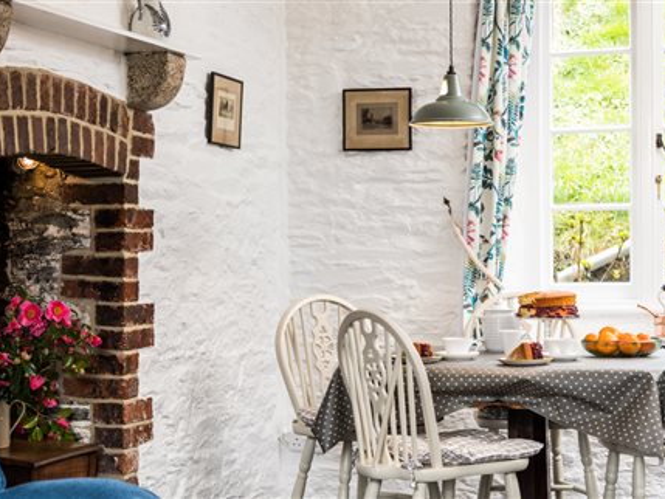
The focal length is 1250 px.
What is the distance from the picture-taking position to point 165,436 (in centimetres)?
495

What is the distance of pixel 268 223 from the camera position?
604 centimetres

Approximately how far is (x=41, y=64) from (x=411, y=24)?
8.12ft

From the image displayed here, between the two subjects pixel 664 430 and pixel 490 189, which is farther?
pixel 490 189

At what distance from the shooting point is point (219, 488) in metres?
5.46

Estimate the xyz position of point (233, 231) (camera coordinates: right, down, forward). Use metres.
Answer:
(-0.45, -0.08, 5.62)

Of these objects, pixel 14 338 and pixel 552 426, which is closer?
pixel 14 338

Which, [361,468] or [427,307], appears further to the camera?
[427,307]

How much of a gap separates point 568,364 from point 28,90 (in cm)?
206

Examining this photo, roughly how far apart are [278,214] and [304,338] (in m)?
1.18

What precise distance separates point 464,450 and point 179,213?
161cm

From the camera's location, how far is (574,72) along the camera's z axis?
6.14 metres

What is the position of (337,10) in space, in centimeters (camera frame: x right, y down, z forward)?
(2, -119, 622)

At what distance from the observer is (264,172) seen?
19.6ft

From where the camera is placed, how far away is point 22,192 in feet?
15.8

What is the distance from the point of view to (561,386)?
165 inches

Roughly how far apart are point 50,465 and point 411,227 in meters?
2.51

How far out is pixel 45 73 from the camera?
13.5ft

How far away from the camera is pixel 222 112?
5.47 m

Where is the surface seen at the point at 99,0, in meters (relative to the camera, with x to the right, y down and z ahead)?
(-0.84, -0.90, 4.49)

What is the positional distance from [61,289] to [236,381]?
46.7 inches
